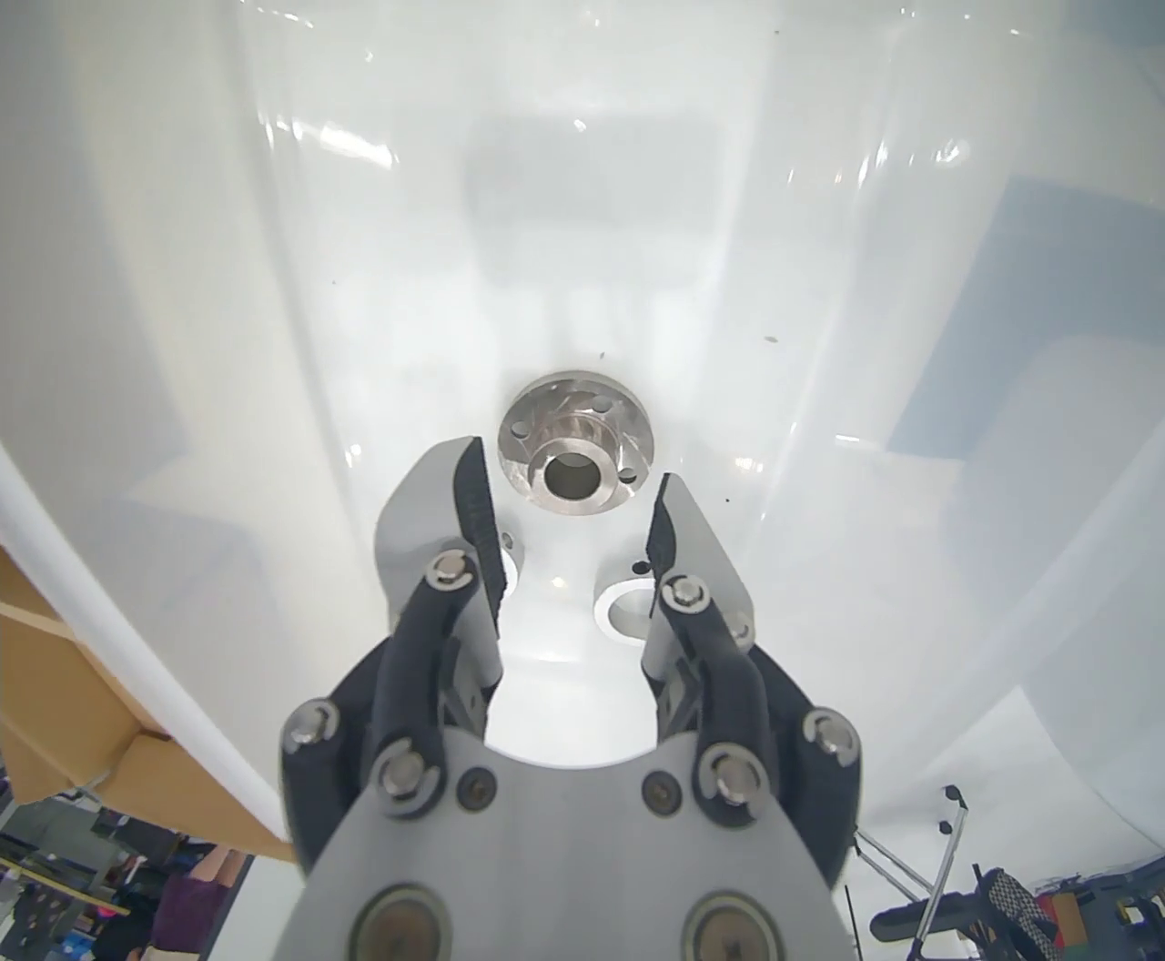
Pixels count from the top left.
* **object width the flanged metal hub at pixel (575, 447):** 54 mm.
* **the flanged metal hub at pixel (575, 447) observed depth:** 137 mm.
